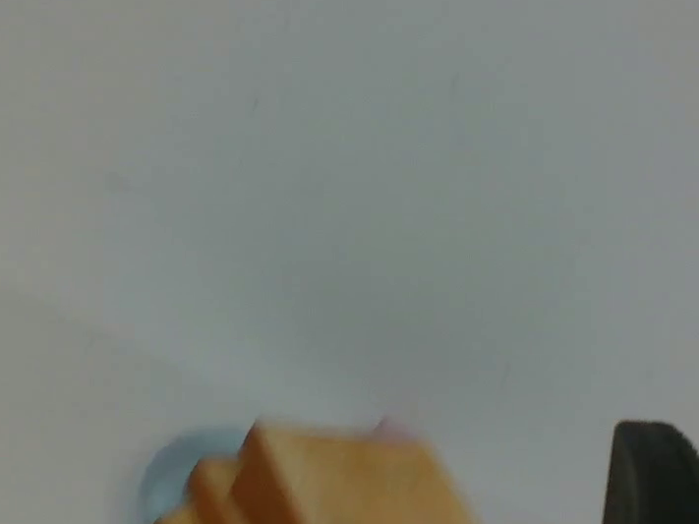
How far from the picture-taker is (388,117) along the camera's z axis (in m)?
0.549

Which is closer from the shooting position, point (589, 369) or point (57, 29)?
point (57, 29)

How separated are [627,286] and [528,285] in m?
0.070

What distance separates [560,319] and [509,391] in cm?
6.3

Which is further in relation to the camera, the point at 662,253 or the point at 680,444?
the point at 662,253

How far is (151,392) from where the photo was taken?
1.914 ft

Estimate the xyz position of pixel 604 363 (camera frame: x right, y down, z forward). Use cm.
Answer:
(17.9, 7.1, 61.3)

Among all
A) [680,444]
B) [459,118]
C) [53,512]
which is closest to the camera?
[680,444]

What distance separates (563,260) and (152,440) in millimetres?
291

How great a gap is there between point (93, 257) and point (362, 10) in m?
0.221

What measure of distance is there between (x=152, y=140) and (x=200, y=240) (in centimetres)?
6.8

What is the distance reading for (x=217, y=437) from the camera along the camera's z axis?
0.595 meters

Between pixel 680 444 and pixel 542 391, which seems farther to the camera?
pixel 542 391

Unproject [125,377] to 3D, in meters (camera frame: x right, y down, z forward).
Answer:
(-0.142, 0.073, 0.577)

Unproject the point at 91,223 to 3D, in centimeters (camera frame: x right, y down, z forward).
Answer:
(-15.5, -2.3, 55.0)

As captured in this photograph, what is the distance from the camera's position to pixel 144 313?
1.873 ft

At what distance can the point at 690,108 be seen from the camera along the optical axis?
56.2cm

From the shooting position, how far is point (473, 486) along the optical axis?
0.635 m

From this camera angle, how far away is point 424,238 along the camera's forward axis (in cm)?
57.5

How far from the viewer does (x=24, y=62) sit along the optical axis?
1.691 ft

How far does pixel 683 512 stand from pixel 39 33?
49.3cm

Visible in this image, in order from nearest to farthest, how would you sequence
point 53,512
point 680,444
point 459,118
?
point 680,444 < point 53,512 < point 459,118

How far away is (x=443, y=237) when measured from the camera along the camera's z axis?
57.6cm
